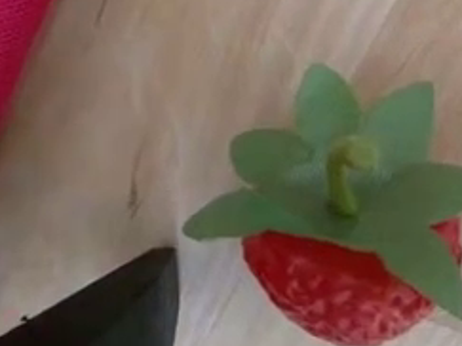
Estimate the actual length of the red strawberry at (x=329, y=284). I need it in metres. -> 0.024 m
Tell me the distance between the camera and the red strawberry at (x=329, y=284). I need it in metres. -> 0.081 m
